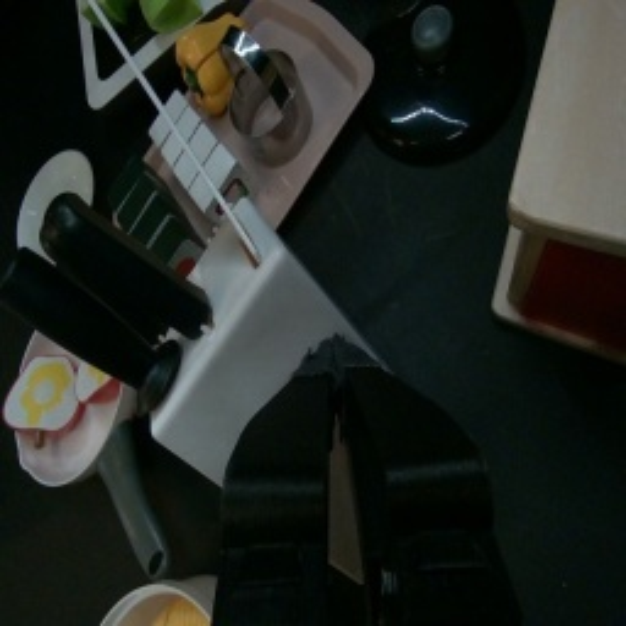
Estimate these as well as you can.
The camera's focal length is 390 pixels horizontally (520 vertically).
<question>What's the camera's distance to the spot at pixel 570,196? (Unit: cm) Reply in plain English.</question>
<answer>The distance between the lens and the spot at pixel 570,196 is 12.7 cm.</answer>
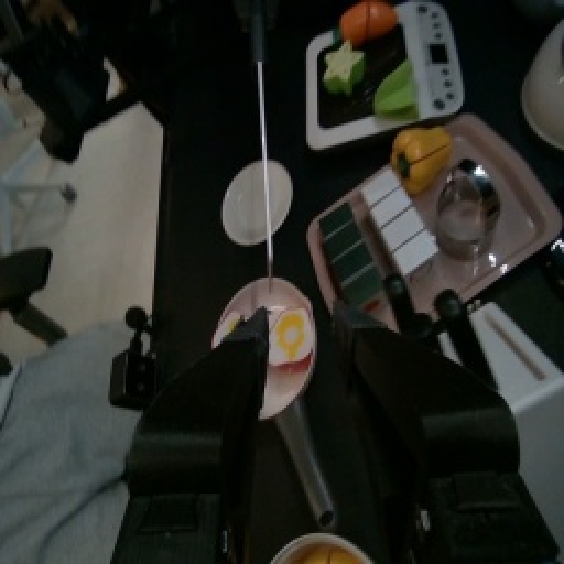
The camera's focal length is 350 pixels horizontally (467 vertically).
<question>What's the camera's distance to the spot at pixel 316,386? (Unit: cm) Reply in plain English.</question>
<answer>The distance between the lens and the spot at pixel 316,386 is 34.3 cm.</answer>
